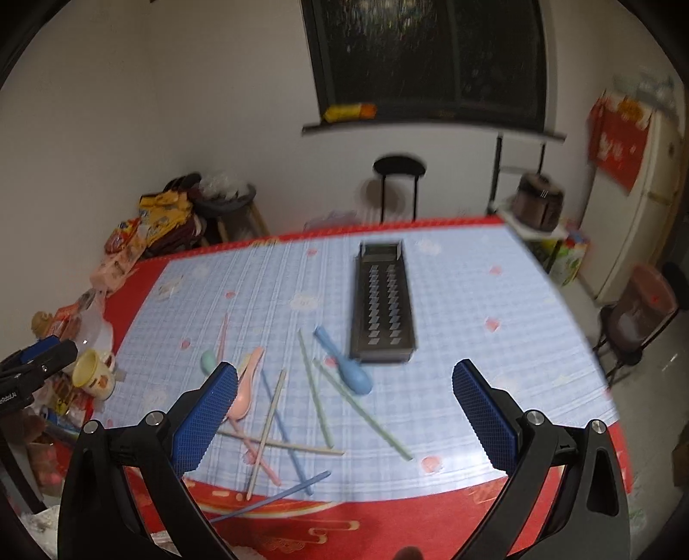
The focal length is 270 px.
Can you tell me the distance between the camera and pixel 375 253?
1.989ft

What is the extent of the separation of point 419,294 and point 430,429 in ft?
0.89

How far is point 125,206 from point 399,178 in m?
1.37

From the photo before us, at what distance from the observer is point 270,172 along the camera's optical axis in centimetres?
129.6

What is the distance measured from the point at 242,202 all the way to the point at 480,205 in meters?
1.37

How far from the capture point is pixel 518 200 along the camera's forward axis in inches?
45.10

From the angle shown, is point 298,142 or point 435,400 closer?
point 435,400

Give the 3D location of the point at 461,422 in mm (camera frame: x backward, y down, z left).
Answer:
(-320, 197, -173)

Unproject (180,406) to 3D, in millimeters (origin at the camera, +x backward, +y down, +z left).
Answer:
(-73, 42, 57)

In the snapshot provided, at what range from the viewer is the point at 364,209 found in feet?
4.81

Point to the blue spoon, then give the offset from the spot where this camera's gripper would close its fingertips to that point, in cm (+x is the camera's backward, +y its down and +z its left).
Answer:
(345, 362), offset (-28.3, 8.4, -0.3)

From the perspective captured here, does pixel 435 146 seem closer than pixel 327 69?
No

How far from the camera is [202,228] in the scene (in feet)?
3.28

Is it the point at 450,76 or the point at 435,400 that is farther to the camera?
the point at 450,76

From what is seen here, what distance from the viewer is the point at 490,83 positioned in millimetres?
1010

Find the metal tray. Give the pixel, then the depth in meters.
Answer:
(383, 301), 0.513 meters

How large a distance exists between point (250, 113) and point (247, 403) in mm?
1309

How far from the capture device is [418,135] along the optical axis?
3.817 feet

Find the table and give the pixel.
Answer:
(470, 524)

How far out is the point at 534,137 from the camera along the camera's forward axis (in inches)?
42.40
